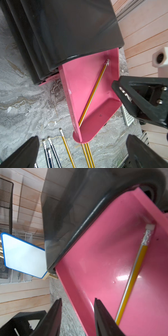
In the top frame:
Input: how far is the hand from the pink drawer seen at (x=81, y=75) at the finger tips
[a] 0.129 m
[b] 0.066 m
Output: [a]
